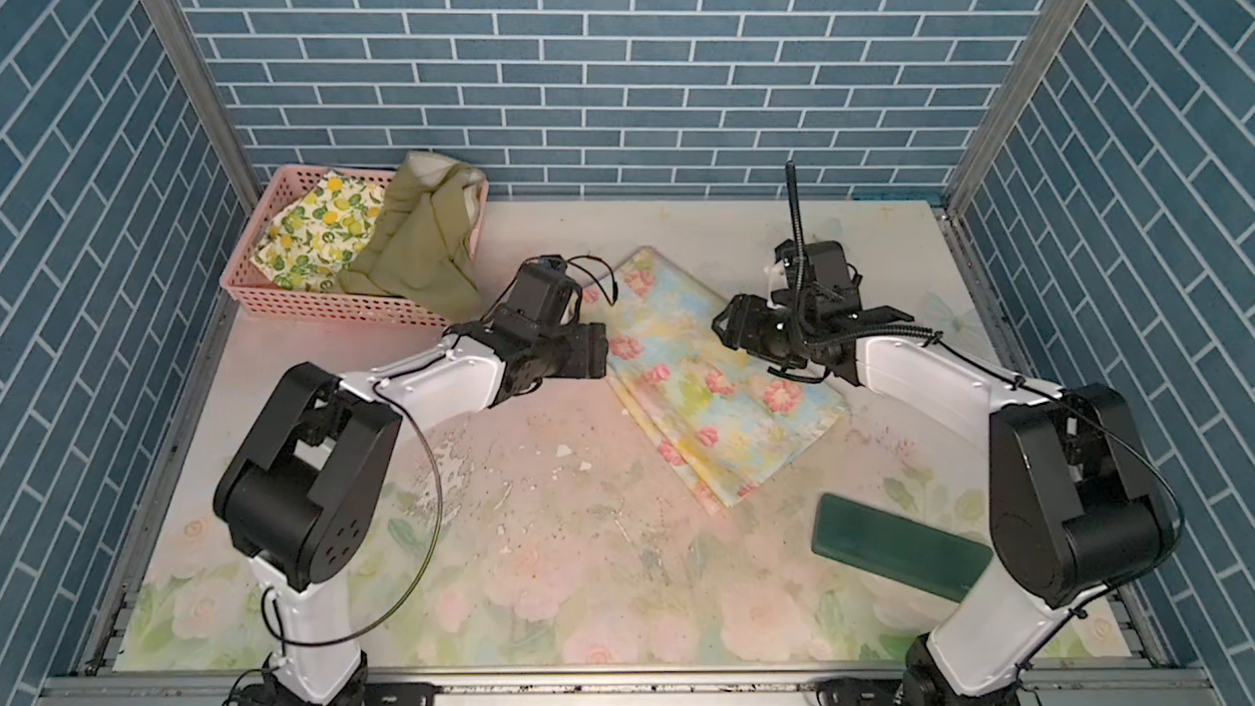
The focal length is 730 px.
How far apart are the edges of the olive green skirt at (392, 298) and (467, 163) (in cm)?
24.3
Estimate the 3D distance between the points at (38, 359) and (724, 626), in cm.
79.0
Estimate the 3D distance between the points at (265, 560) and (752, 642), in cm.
54.3
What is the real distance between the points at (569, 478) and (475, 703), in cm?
26.6
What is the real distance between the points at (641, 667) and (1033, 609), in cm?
42.4
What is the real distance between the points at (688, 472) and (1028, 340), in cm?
57.9
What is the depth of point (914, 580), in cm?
84.7
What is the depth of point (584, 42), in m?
1.049
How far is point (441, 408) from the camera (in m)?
0.622
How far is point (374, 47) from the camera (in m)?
1.054
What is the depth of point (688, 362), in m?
1.026
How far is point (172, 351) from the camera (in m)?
1.034
